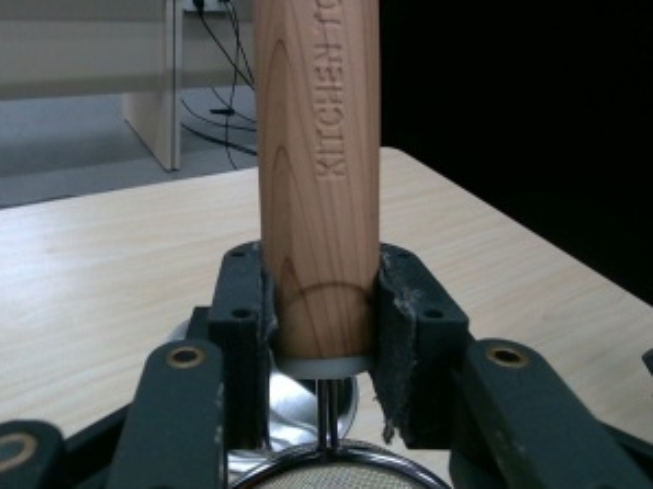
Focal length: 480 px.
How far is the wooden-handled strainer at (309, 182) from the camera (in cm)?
9.8
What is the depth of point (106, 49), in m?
1.510
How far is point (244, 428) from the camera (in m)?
0.082
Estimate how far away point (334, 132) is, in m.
0.092
